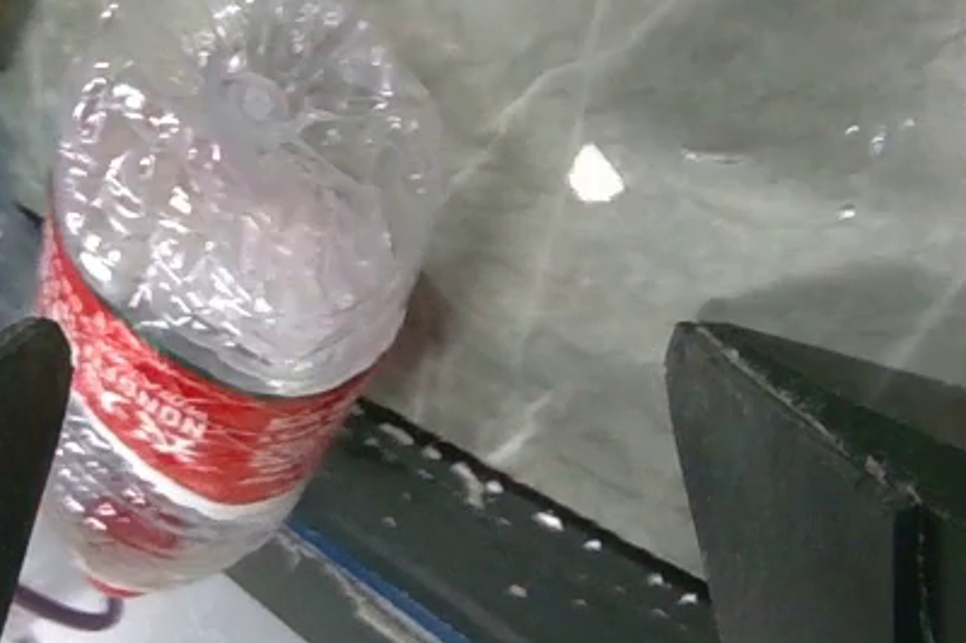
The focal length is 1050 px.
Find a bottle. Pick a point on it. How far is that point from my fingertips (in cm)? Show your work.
Where the fingertips would meet: pixel (369, 340), depth ≈ 14.9 cm
Bottle: pixel (245, 175), depth ≈ 15.3 cm
Forward = object depth − fingertip depth = 15.3 − 14.9 = 0.4 cm
Right of the fingertips ≈ -1.8 cm
Down from the fingertips ≈ -2.3 cm
Total distance = √(forward² + right² + down²) = √(0.4² + (-1.8)² + (-2.3)²) = 2.9 cm
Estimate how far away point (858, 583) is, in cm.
8.7
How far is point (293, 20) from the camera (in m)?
0.16
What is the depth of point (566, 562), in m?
0.20
